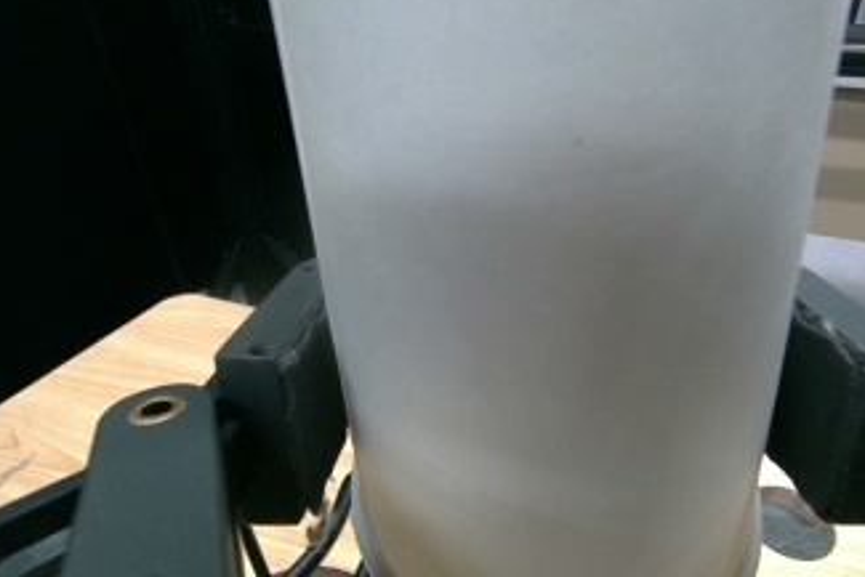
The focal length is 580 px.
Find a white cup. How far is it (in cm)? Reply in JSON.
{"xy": [560, 259], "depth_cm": 5.1}
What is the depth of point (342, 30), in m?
0.05
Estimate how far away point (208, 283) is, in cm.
143.1
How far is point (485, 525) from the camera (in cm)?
6.8
